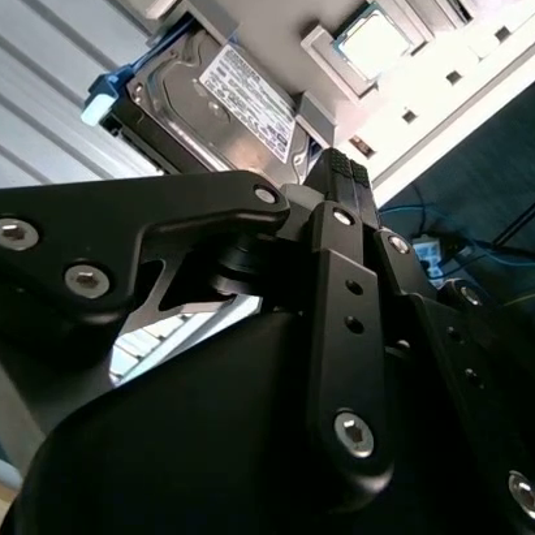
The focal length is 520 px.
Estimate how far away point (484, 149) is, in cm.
124.6
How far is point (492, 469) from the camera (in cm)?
6.7
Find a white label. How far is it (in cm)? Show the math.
Pixel: (228, 78)
Edge pixels: (213, 62), (291, 139)
Span in the image = sqrt((291 - 213)^2 + (139 - 62)^2) = 110 px
Physical span: about 6.1 cm
Distance from the camera = focal length * physical span / span in the image = 520 * 6.1 / 110 = 28.8 cm
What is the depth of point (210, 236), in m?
0.104
